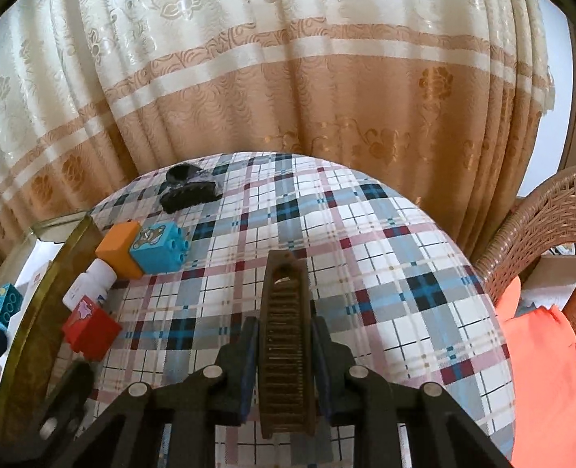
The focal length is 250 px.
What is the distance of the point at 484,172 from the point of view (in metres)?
0.399

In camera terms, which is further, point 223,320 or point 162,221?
point 162,221

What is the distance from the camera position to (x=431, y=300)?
0.130 m

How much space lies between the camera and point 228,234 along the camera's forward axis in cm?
21.8

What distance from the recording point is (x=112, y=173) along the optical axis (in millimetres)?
396

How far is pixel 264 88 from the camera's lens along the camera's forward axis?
30.5 centimetres

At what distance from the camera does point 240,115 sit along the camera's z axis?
1.111ft

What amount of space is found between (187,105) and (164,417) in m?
0.396

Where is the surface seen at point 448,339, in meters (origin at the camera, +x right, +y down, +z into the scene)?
(0.091, 0.056, 0.109)

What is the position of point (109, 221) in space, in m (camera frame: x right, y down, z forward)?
(-0.246, -0.024, 0.282)

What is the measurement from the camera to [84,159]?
0.400 metres

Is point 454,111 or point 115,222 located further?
point 454,111

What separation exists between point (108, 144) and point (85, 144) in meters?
0.117

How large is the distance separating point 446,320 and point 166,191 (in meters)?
0.281

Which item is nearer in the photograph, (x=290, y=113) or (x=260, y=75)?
(x=260, y=75)

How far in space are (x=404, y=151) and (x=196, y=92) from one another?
1.342ft

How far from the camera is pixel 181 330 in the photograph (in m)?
0.151

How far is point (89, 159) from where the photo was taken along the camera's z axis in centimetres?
40.7

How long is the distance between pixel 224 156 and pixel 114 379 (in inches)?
11.88

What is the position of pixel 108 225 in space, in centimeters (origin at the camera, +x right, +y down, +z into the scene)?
(-24.5, -1.8, 27.7)

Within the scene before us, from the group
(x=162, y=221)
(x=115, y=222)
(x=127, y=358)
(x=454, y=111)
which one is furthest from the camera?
(x=454, y=111)

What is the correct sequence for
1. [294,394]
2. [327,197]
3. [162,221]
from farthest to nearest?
1. [162,221]
2. [327,197]
3. [294,394]

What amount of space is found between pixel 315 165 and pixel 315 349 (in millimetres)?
215
